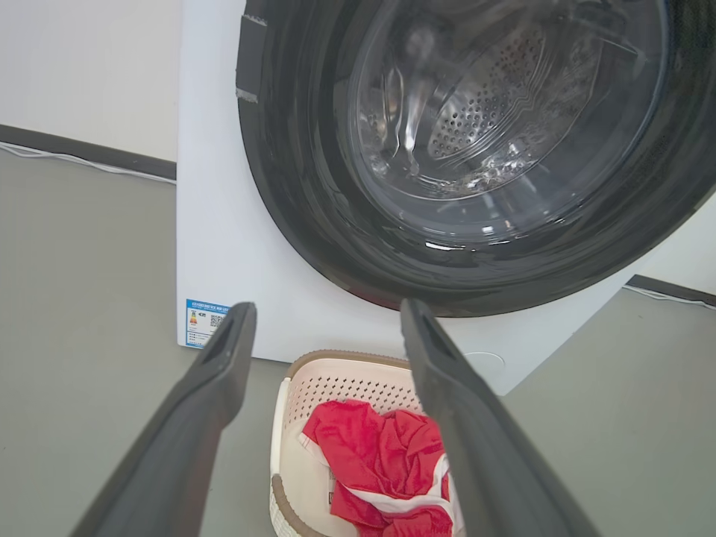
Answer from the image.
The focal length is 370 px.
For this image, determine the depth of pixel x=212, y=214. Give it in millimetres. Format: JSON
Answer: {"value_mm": 418}
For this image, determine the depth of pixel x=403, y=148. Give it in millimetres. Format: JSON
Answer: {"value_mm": 412}
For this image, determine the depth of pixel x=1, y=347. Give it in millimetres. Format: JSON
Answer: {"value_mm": 498}
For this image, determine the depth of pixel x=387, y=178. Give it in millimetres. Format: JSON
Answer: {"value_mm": 421}
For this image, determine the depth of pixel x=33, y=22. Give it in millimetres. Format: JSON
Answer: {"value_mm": 703}
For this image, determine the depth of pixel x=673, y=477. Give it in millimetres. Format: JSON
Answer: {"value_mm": 712}
